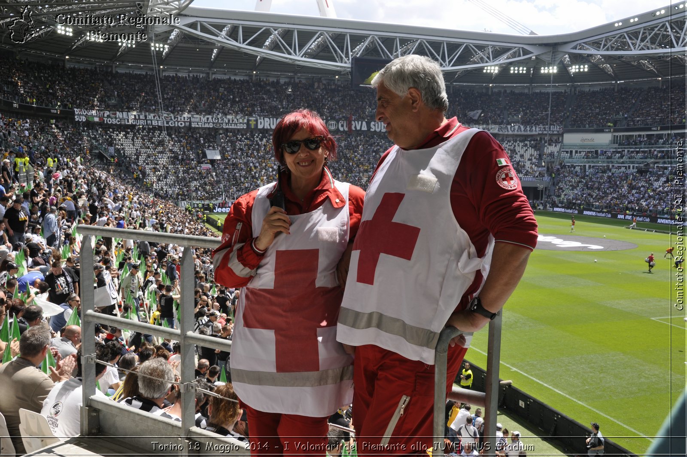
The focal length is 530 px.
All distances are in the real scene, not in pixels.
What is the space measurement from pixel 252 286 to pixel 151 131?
39.7m

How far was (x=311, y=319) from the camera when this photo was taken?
1.95 meters

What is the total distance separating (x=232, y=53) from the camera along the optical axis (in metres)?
40.6

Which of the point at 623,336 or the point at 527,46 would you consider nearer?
the point at 623,336

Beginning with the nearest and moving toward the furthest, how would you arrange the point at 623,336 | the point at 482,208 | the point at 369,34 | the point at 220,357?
the point at 482,208 → the point at 220,357 → the point at 623,336 → the point at 369,34

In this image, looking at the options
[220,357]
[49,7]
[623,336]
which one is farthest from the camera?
[49,7]

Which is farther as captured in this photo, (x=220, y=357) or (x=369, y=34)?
(x=369, y=34)

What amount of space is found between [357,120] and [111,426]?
147 ft

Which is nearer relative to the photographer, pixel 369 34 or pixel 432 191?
pixel 432 191

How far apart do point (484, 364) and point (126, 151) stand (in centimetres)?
3135

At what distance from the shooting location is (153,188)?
34.0 meters

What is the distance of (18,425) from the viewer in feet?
10.5

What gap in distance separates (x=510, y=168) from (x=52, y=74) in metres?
40.0

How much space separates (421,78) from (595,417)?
1002cm

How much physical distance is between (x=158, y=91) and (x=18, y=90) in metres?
9.76

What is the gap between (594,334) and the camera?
14.0 m

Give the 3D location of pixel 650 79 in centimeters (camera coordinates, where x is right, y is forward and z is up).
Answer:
(2760, 4753, 1337)

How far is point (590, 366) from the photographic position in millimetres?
11969

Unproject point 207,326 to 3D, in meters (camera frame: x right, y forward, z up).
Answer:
(-1.38, 5.34, -0.99)

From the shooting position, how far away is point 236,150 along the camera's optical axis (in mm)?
41719

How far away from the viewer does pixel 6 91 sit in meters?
27.6

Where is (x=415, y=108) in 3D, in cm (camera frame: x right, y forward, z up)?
(24, 175, 40)

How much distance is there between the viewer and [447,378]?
5.49 ft
